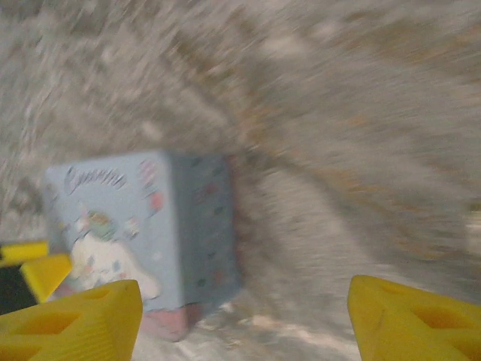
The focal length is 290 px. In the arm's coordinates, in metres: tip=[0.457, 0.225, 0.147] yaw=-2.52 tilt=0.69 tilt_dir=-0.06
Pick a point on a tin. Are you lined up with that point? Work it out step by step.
Tin: pixel (143, 226)
Where the gripper would land if lowered vertically: (345, 226)
Gap right in the image ≈ -0.115 m
Gap up in the image ≈ 0.004 m
Image right, in the arm's axes = (cos(yaw), sin(yaw)) = (cos(-2.52), sin(-2.52)) = (-0.813, -0.582)
Image up, in the arm's axes = (-sin(yaw), cos(yaw)) = (0.582, -0.813)
Move = gap right × image right + gap up × image up = -0.115 × (-0.813, -0.582) + 0.004 × (0.582, -0.813) = (0.096, 0.064) m
New position = tip + move = (0.457, 0.225) + (0.096, 0.064) = (0.553, 0.289) m
Length of the move = √(0.096² + 0.064²) = 0.115 m
Lined up (within 0.02 m)? 0.115 ≥ 0.02, so no
